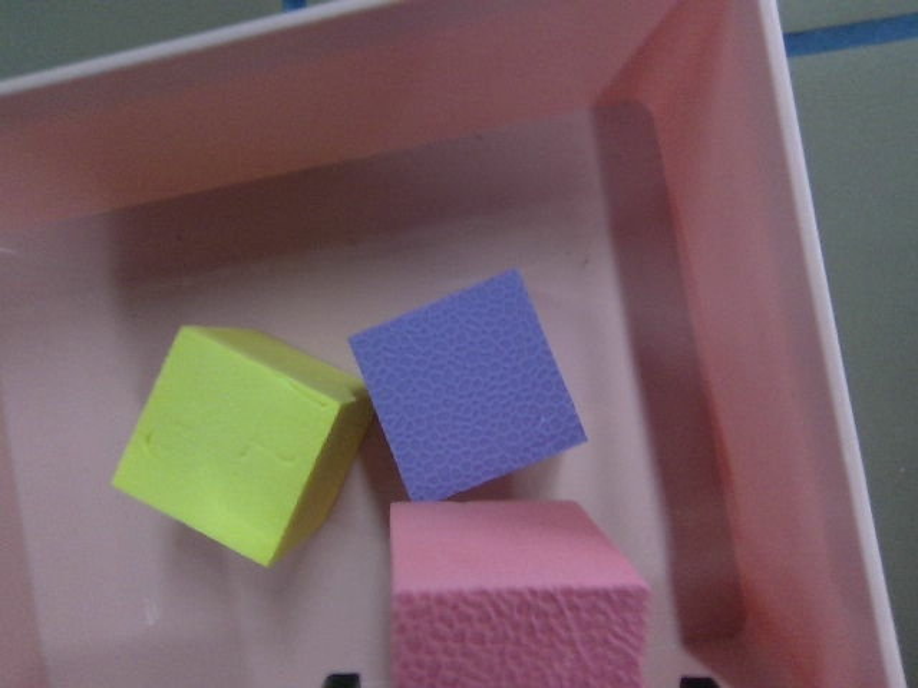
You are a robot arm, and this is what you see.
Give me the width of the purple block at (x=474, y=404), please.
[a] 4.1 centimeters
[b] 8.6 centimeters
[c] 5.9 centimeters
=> c
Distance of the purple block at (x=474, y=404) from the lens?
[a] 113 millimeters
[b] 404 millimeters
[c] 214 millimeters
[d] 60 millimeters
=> c
